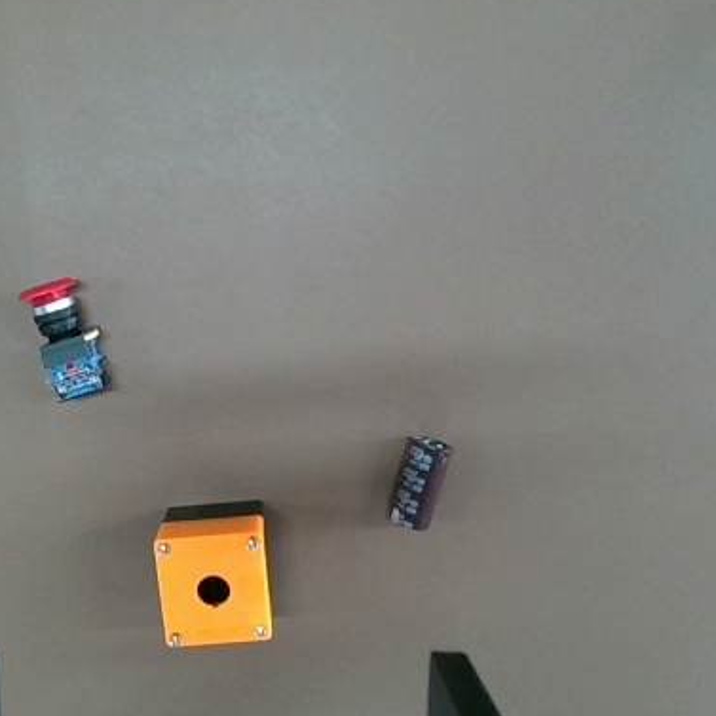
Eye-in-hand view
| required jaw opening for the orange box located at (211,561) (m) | 0.072 |
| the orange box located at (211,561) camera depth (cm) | 48.6 |
